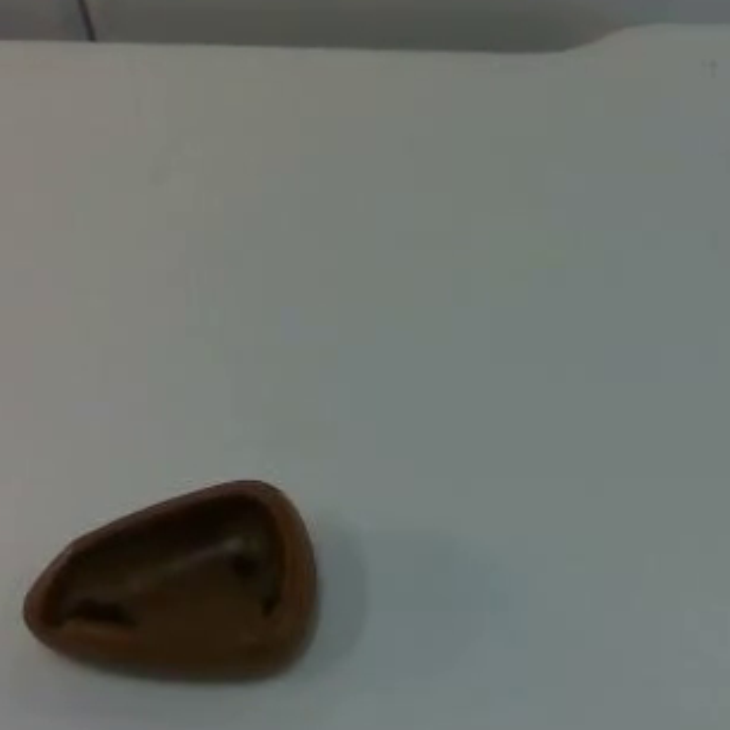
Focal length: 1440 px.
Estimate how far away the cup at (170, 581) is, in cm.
48.2
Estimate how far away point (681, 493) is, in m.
0.528
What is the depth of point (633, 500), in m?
0.527
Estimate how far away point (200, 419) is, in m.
0.563
